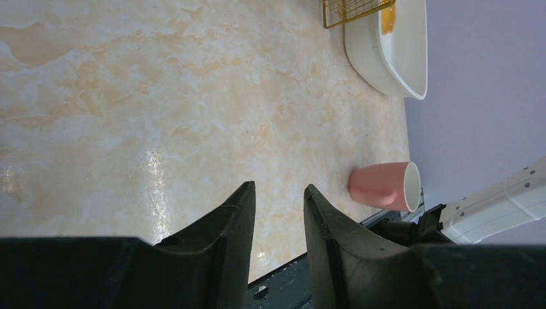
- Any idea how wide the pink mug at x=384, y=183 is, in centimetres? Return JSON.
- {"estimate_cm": 7}
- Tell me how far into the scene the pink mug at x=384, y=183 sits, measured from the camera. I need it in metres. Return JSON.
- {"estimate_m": 0.44}
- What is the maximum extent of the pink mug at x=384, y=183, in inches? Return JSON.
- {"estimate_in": 5}
